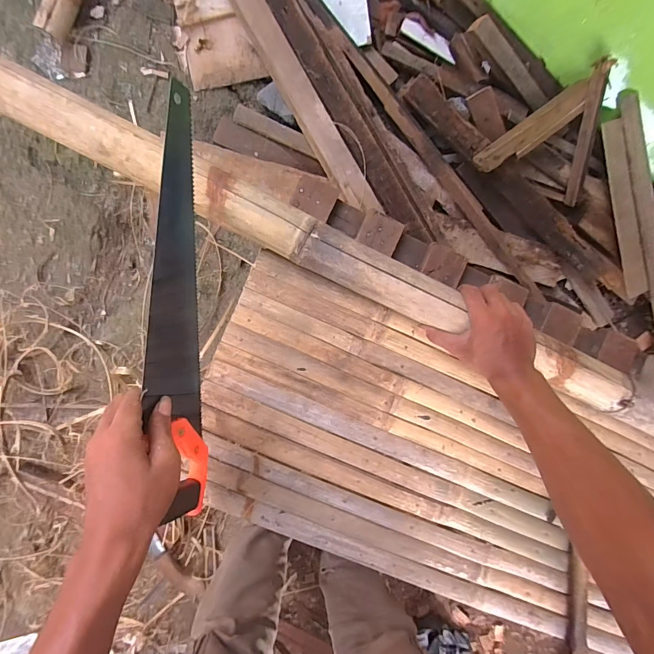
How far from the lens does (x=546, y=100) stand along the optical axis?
0.89 m

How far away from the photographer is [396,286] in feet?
1.53

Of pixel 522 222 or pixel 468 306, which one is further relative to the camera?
pixel 522 222

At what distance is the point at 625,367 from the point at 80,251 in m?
1.13

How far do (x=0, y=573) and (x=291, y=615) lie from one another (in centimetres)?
68.7

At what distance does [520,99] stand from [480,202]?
252 millimetres

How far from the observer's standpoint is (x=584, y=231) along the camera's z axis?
0.97 m

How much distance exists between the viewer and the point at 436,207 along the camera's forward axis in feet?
3.15

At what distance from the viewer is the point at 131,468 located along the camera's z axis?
0.953 ft

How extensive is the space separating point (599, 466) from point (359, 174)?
73.7 centimetres

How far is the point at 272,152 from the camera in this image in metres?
0.91

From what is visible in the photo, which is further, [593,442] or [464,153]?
[464,153]

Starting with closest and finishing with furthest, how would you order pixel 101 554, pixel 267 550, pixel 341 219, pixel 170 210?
pixel 101 554, pixel 170 210, pixel 341 219, pixel 267 550

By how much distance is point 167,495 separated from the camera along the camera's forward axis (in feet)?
1.02

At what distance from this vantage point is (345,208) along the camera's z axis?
54.3 centimetres

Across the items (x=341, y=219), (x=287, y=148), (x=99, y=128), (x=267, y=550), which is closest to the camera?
(x=99, y=128)

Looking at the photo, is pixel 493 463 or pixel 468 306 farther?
pixel 493 463

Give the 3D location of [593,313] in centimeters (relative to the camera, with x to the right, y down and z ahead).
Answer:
(73.2, -3.6, 101.8)

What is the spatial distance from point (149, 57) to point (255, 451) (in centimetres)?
98.5

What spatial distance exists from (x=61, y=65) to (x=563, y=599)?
1467 millimetres

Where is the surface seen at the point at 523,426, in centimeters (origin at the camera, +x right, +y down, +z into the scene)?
(21.5, 10.9, 40.5)

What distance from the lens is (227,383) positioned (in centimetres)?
49.9

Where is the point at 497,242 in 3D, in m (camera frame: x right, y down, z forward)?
(0.425, -0.210, 0.923)
